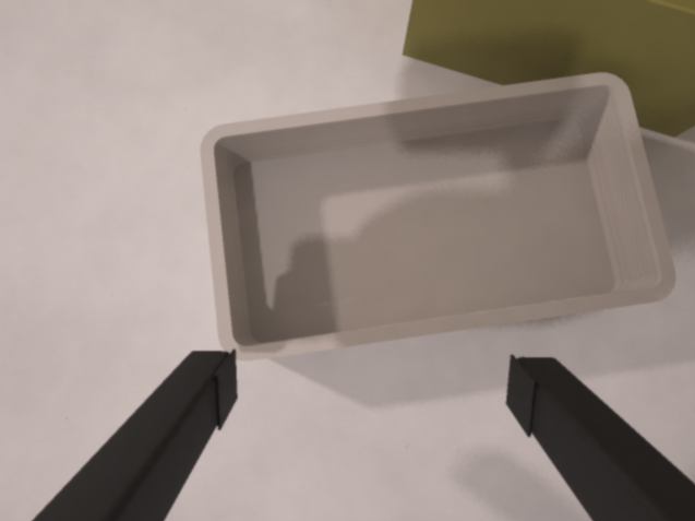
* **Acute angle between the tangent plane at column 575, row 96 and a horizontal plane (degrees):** 90°
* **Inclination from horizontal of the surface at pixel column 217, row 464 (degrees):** 0°
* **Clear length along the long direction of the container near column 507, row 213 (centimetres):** 16.8 cm
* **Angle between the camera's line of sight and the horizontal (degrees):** 82°
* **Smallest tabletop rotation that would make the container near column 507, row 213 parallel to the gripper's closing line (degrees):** 9°
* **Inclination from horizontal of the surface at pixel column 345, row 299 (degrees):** 0°
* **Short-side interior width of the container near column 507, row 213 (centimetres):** 8.5 cm
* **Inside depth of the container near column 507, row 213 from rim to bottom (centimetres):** 3.0 cm
